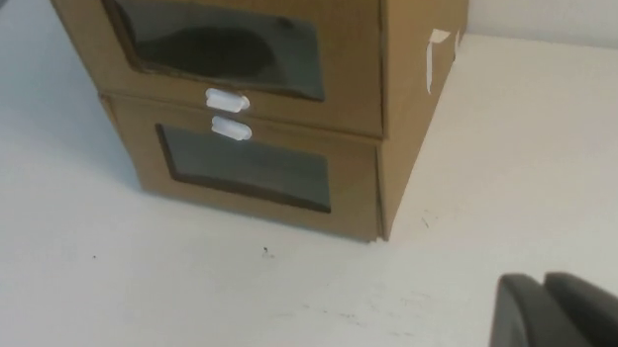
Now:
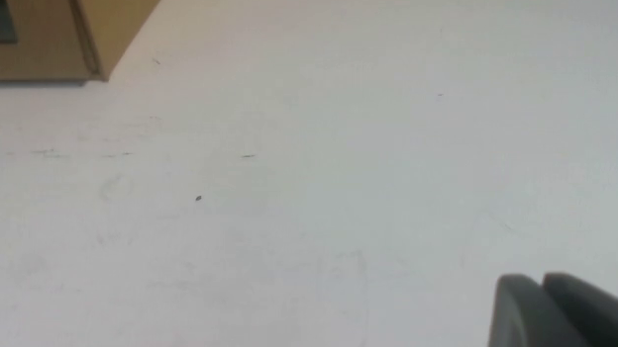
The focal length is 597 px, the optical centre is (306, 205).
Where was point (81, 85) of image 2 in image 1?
[368, 242]
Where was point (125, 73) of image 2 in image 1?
[400, 232]
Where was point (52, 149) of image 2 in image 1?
[353, 315]
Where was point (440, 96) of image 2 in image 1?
out of view
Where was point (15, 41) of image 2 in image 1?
[329, 211]
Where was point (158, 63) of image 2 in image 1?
[426, 224]
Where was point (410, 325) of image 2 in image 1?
out of view
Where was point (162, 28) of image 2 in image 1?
[428, 174]
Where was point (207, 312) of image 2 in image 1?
out of view
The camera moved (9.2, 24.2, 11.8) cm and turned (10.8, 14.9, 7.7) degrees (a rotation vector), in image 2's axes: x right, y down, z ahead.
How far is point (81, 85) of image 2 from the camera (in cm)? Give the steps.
Match in image 1: (368, 242)
Lens distortion: small
Without the rotation = (368, 242) rotated by (-10.8, -14.9, -7.7) degrees = (224, 360)
Disparity in y = 360 − 85 = 275 px
Pixels from centre = 360 − 205 = 155 px
Depth = (focal length × move down − pixels from centre × move ahead) ÷ disparity = (597 × 24.2 − 155 × 11.8) ÷ 275 = (14447.4 − 1829) ÷ 275 = 12618.4 ÷ 275 = 45.9 cm
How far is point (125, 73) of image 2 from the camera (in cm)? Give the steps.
Match in image 1: (400, 232)
Lens distortion: small
Without the rotation = (400, 232) rotated by (-10.8, -14.9, -7.7) degrees = (255, 344)
Disparity in y = 344 − 73 = 271 px
Pixels from centre = 344 − 205 = 139 px
Depth = (focal length × move down − pixels from centre × move ahead) ÷ disparity = (597 × 24.2 − 139 × 11.8) ÷ 271 = (14447.4 − 1640.2) ÷ 271 = 12807.2 ÷ 271 = 47.3 cm
